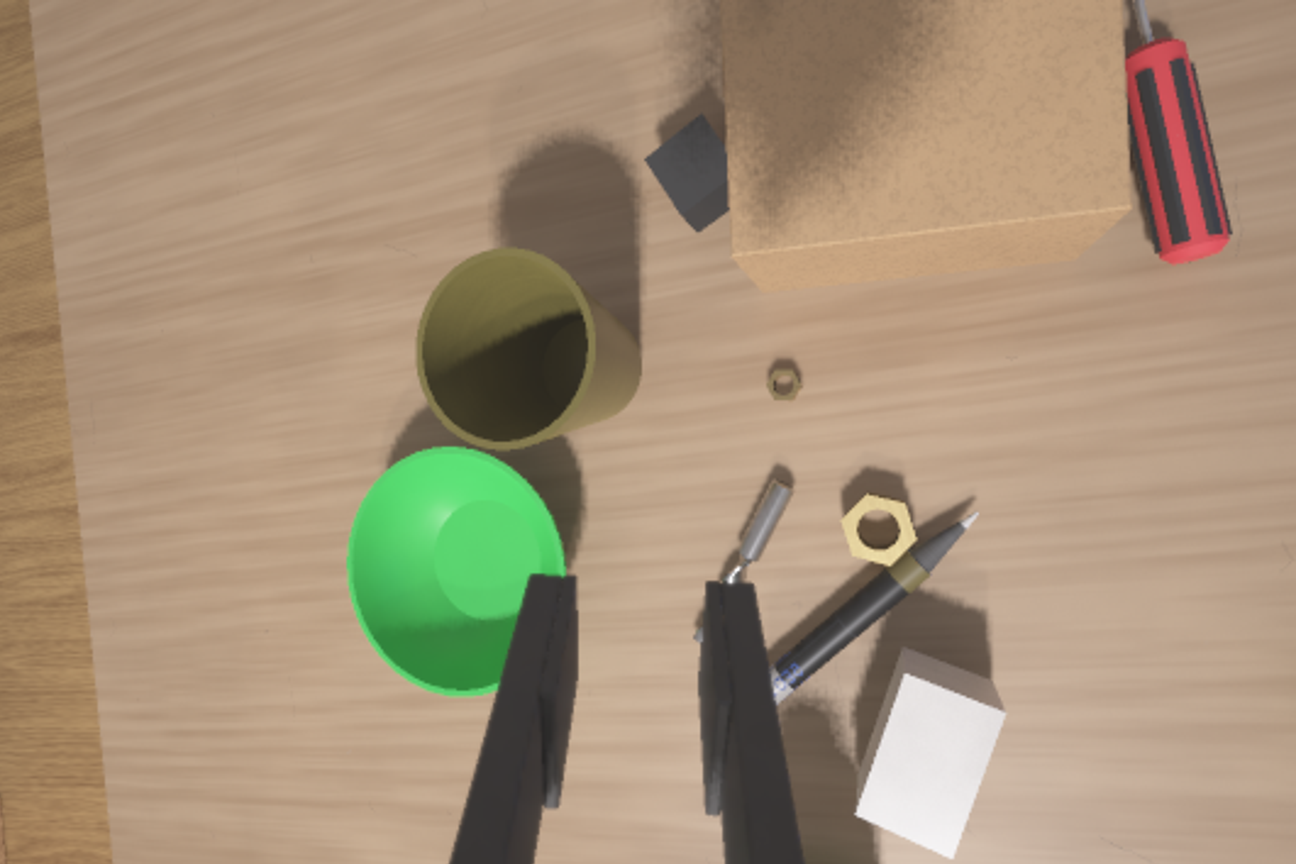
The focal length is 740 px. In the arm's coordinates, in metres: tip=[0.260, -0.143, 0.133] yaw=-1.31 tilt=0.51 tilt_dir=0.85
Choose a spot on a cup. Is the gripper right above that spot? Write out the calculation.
Cup: pixel (521, 352)
Going straight down, the gripper lands at: (789, 508)
Offset right in the picture ≈ -0.121 m
Offset up in the picture ≈ 0.064 m
Picture right, in the arm's axes = (cos(yaw), sin(yaw)) = (cos(-1.31), sin(-1.31)) = (0.258, -0.966)
Picture up, in the arm's axes = (-sin(yaw), cos(yaw)) = (0.966, 0.258)
Move = offset right * picture right + offset up * picture up = -0.121 * (0.258, -0.966) + 0.064 * (0.966, 0.258) = (0.031, 0.133) m
Goal = tip + move = (0.260, -0.143) + (0.031, 0.133) = (0.291, -0.010) m
Length of the move = sqrt(0.031^2 + 0.133^2) = 0.137 m
Lined up (within 0.02 m)? 0.137 >= 0.02, so no
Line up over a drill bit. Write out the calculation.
Drill bit: pixel (757, 533)
Going straight down, the gripper lands at: (789, 508)
Offset right in the picture ≈ -0.012 m
Offset up in the picture ≈ -0.010 m
Picture right, in the arm's axes = (cos(yaw), sin(yaw)) = (cos(-1.31), sin(-1.31)) = (0.258, -0.966)
Picture up, in the arm's axes = (-sin(yaw), cos(yaw)) = (0.966, 0.258)
Move = offset right * picture right + offset up * picture up = -0.012 * (0.258, -0.966) + (-0.010) * (0.966, 0.258) = (-0.013, 0.009) m
Goal = tip + move = (0.260, -0.143) + (-0.013, 0.009) = (0.247, -0.134) m
Length of the move = sqrt((-0.013)^2 + 0.009^2) = 0.016 m
Lined up to begin with (within 0.02 m)? 0.016 < 0.02, so yes
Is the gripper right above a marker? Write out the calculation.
Marker: pixel (862, 611)
Going straight down, the gripper lands at: (789, 508)
Offset right in the picture ≈ 0.032 m
Offset up in the picture ≈ -0.038 m
Picture right, in the arm's axes = (cos(yaw), sin(yaw)) = (cos(-1.31), sin(-1.31)) = (0.258, -0.966)
Picture up, in the arm's axes = (-sin(yaw), cos(yaw)) = (0.966, 0.258)
Move = offset right * picture right + offset up * picture up = 0.032 * (0.258, -0.966) + (-0.038) * (0.966, 0.258) = (-0.028, -0.041) m
Goal = tip + move = (0.260, -0.143) + (-0.028, -0.041) = (0.232, -0.184) m
Length of the move = sqrt((-0.028)^2 + (-0.041)^2) = 0.050 m
Lined up (within 0.02 m)? 0.050 >= 0.02, so no
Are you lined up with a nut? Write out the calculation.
Nut: pixel (884, 550)
Going straight down, the gripper lands at: (789, 508)
Offset right in the picture ≈ 0.039 m
Offset up in the picture ≈ -0.013 m
Picture right, in the arm's axes = (cos(yaw), sin(yaw)) = (cos(-1.31), sin(-1.31)) = (0.258, -0.966)
Picture up, in the arm's axes = (-sin(yaw), cos(yaw)) = (0.966, 0.258)
Move = offset right * picture right + offset up * picture up = 0.039 * (0.258, -0.966) + (-0.013) * (0.966, 0.258) = (-0.002, -0.041) m
Goal = tip + move = (0.260, -0.143) + (-0.002, -0.041) = (0.258, -0.184) m
Length of the move = sqrt((-0.002)^2 + (-0.041)^2) = 0.041 m
Lined up (within 0.02 m)? 0.041 >= 0.02, so no
